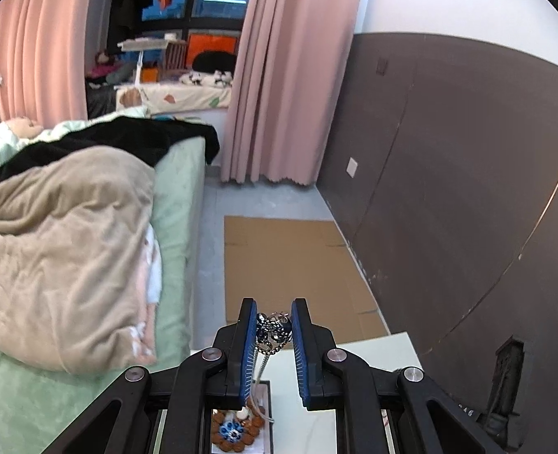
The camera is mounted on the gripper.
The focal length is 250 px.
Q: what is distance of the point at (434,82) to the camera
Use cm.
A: 73.9
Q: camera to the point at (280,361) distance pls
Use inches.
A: 15.4
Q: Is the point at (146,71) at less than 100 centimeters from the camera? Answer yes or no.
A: No
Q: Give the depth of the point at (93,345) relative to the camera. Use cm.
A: 28.2
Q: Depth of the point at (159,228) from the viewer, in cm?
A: 61.2
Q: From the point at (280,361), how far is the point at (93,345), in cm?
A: 31.6
